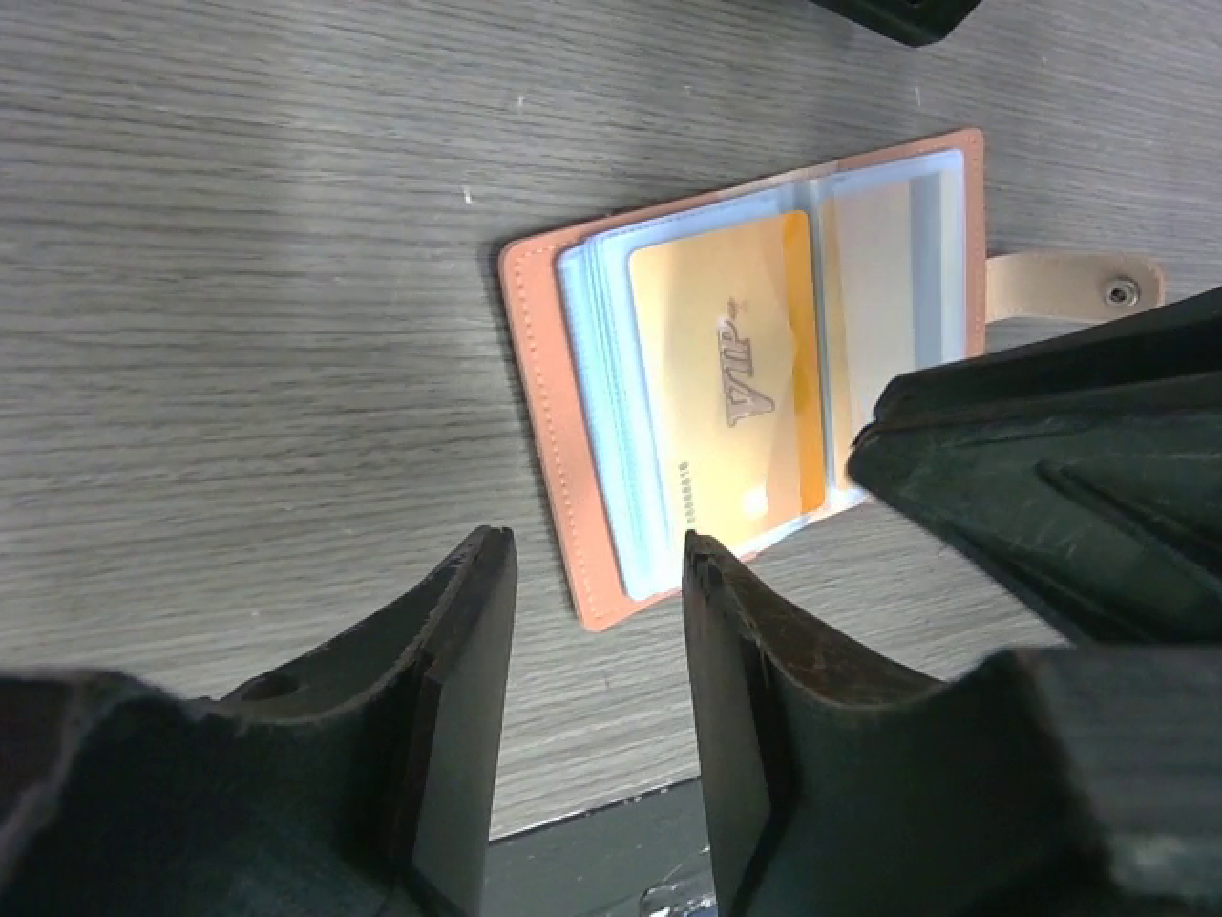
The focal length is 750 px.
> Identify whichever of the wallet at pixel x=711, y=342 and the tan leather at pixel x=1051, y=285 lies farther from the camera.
the tan leather
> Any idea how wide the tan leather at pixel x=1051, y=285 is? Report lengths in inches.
0.8 inches
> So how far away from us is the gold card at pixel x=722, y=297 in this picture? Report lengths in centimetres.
18.7 centimetres
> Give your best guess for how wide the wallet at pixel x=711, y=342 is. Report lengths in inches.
3.8 inches
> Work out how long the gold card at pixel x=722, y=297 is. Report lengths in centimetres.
8.4 centimetres
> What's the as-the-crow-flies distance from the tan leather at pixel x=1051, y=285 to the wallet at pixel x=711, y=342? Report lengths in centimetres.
13.2 centimetres
